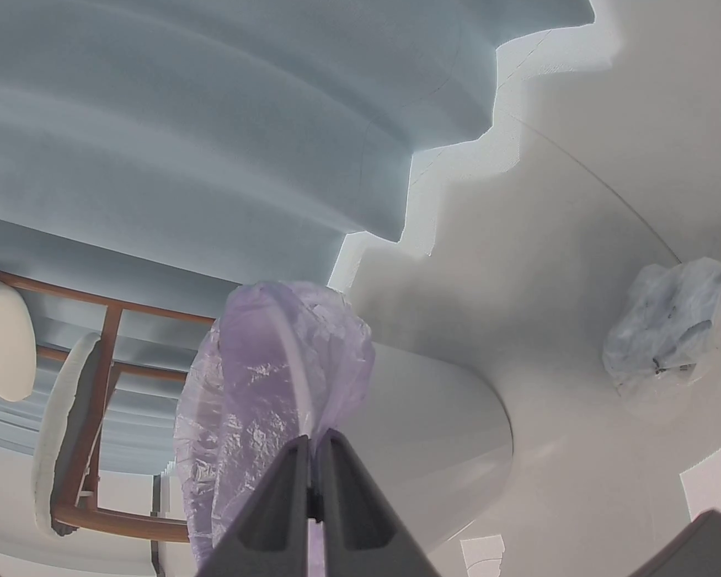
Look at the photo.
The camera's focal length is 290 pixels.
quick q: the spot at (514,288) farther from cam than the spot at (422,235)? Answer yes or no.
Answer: No
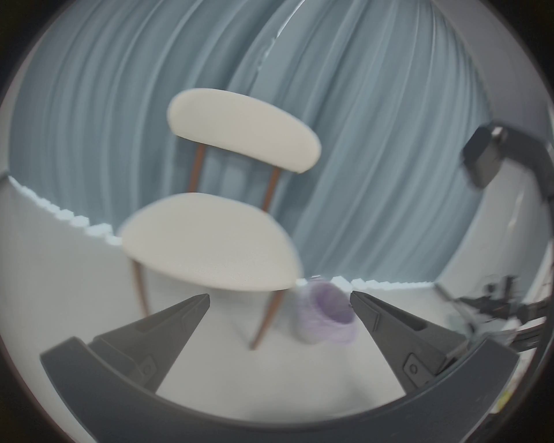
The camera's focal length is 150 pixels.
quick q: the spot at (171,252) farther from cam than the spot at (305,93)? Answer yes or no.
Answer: No
